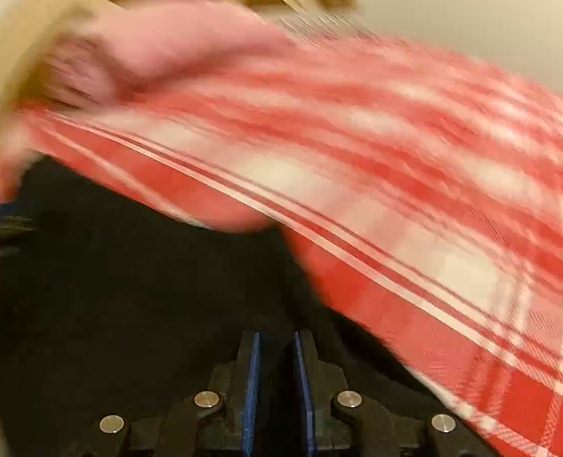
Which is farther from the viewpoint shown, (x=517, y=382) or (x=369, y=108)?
(x=369, y=108)

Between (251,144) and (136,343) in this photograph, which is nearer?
(136,343)

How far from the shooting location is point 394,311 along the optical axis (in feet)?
0.501

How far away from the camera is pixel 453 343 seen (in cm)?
13.4

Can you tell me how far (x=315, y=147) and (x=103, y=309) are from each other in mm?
227

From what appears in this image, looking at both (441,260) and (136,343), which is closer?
(136,343)

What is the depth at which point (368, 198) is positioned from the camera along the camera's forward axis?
0.734 ft

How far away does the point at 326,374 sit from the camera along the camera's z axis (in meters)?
0.085

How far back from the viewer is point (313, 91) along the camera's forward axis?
0.438 metres

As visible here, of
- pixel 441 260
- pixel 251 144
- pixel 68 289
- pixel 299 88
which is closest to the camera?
pixel 68 289

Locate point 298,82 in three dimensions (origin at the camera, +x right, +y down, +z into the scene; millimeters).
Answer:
(29, -247, 484)

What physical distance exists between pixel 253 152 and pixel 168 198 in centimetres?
9.2

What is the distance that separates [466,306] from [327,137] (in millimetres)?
215

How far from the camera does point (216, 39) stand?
0.602 meters

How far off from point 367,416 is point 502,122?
0.513m

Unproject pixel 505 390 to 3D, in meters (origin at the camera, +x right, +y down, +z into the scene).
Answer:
(0.113, 0.076, 0.107)

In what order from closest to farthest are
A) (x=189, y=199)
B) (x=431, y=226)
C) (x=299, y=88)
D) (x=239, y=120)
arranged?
(x=431, y=226), (x=189, y=199), (x=239, y=120), (x=299, y=88)

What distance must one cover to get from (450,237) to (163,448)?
0.677 ft

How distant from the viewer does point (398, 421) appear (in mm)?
64

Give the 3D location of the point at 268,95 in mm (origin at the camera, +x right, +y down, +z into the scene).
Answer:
(-17, -198, 432)

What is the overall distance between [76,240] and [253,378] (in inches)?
5.93

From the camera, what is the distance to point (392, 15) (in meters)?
1.389

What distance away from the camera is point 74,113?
0.551m
